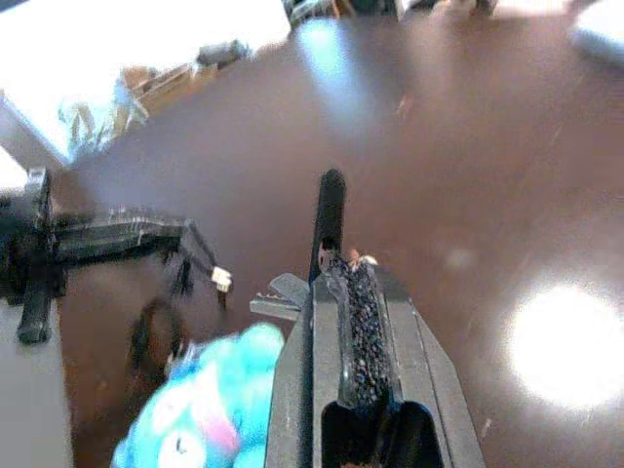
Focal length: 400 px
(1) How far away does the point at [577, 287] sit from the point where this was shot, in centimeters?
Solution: Approximately 19.8 centimeters.
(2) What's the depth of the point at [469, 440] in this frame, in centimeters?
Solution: Around 6.2 centimeters.
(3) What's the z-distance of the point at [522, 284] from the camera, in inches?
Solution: I'd estimate 8.3 inches.
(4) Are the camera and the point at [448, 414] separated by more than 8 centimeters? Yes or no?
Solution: no
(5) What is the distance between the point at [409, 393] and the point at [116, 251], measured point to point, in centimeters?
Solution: It comes to 18.5 centimeters.
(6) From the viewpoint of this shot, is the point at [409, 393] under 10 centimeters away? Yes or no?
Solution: yes
